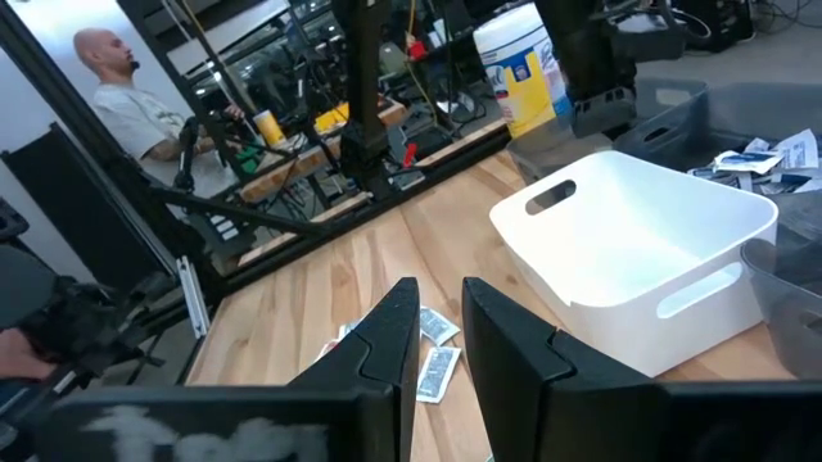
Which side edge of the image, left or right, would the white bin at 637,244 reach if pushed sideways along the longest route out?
Left
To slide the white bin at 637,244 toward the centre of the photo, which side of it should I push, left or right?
Right
